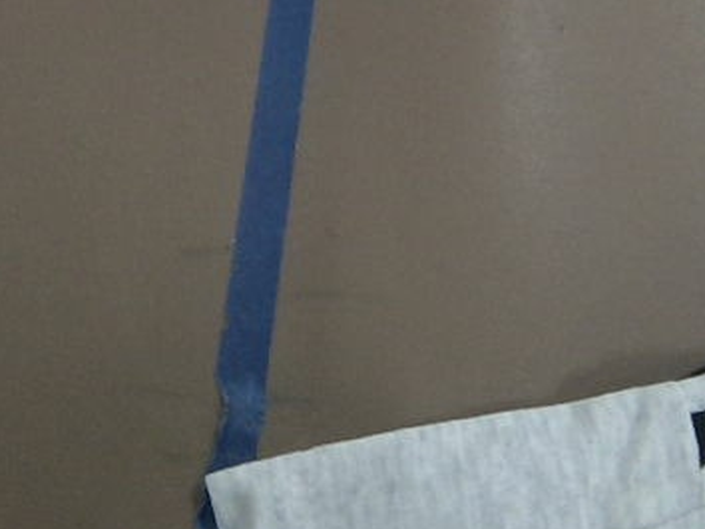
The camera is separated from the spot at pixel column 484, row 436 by 18.7 cm.
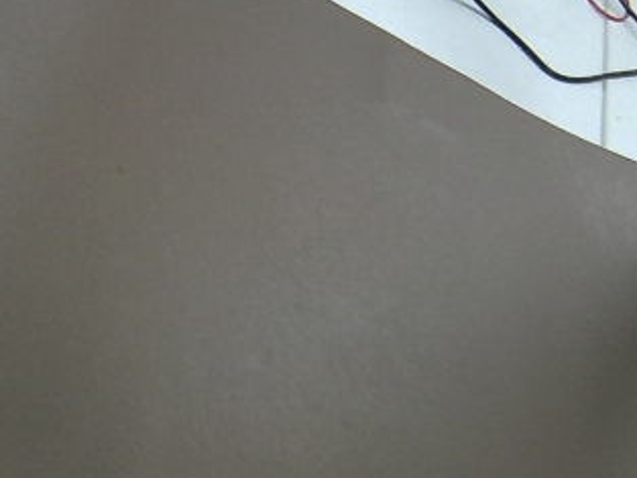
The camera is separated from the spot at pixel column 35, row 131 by 27.9 cm.
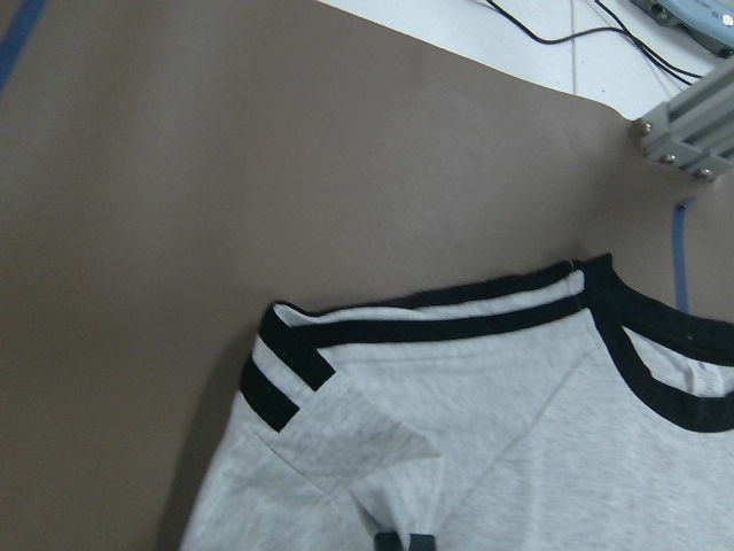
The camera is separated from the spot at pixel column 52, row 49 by 25.0 cm.
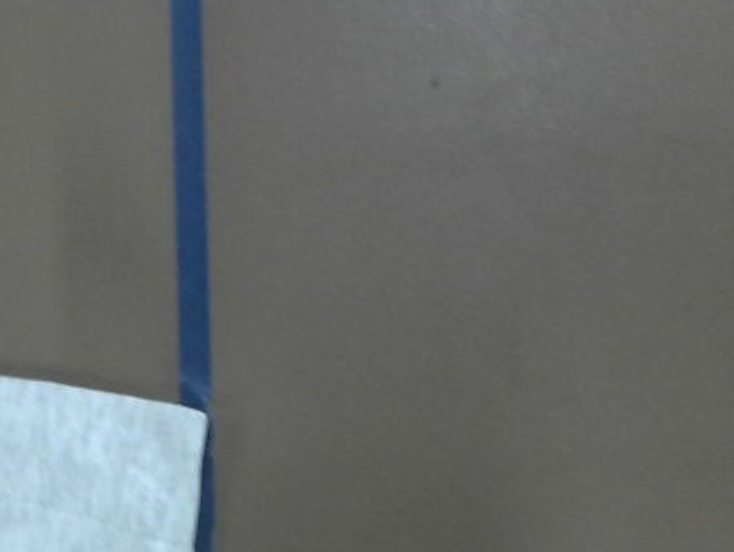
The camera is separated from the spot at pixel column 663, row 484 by 23.3 cm.
